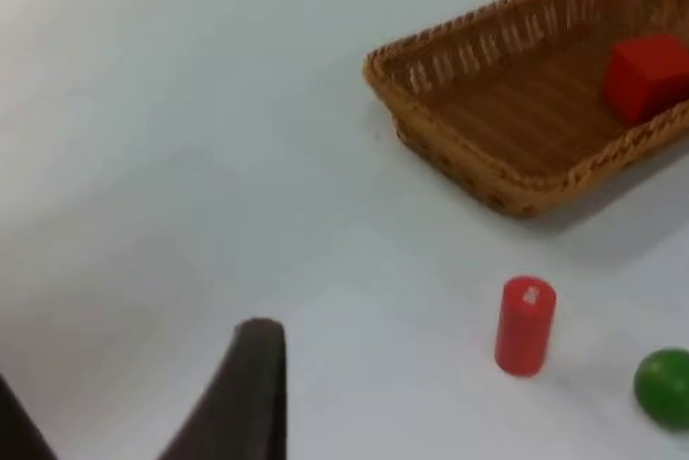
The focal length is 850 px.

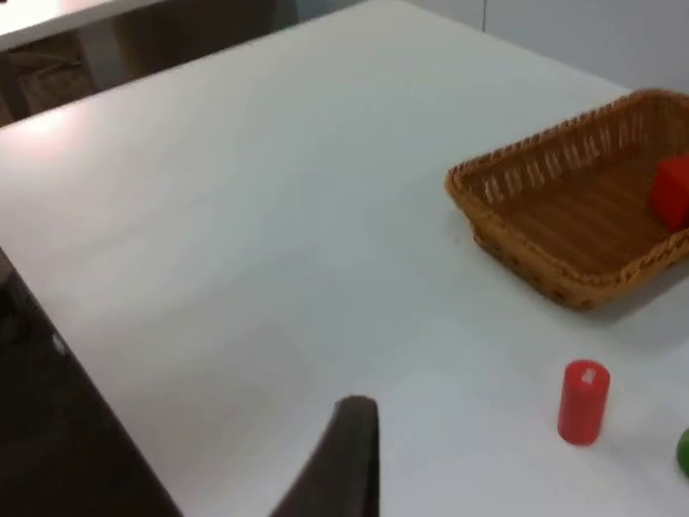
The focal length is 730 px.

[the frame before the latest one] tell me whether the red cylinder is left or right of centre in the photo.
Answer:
right
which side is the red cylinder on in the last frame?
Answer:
right
